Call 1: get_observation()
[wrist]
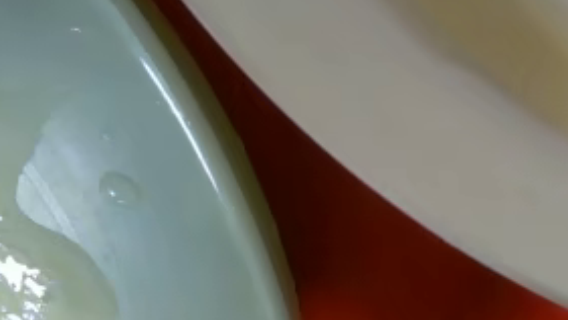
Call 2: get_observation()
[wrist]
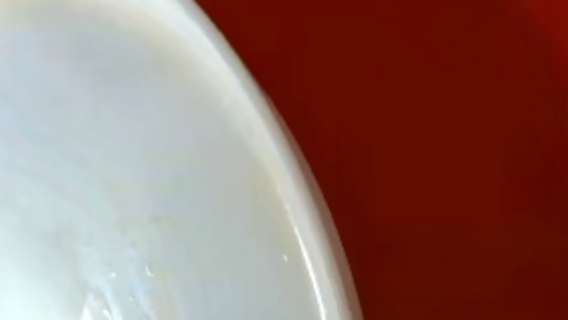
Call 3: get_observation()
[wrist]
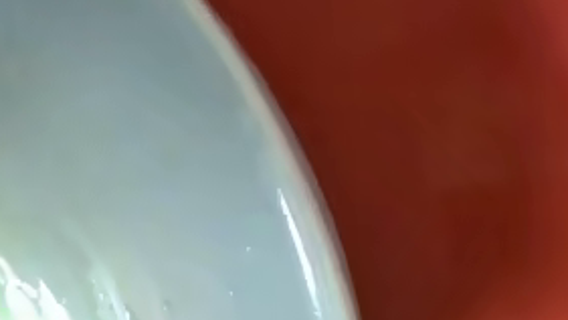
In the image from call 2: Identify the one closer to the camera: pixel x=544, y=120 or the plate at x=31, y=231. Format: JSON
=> {"estimate": "pixel x=544, y=120"}
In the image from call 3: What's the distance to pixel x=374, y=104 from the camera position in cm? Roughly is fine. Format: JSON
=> {"estimate_cm": 9}
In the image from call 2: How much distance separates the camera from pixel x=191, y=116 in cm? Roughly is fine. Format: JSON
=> {"estimate_cm": 12}
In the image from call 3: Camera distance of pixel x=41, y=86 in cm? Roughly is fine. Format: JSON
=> {"estimate_cm": 11}
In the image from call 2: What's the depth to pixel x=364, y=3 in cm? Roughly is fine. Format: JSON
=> {"estimate_cm": 11}
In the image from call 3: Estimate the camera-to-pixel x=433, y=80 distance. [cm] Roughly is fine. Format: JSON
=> {"estimate_cm": 9}
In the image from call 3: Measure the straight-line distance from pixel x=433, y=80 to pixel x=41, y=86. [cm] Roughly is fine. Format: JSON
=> {"estimate_cm": 6}
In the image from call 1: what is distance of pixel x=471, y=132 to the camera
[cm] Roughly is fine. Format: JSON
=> {"estimate_cm": 7}
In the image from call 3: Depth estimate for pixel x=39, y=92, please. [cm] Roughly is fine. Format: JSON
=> {"estimate_cm": 11}
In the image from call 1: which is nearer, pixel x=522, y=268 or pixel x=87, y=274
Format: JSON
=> {"estimate": "pixel x=522, y=268"}
